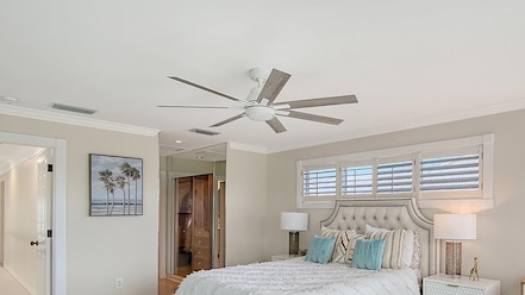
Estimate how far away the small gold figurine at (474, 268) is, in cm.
366.8
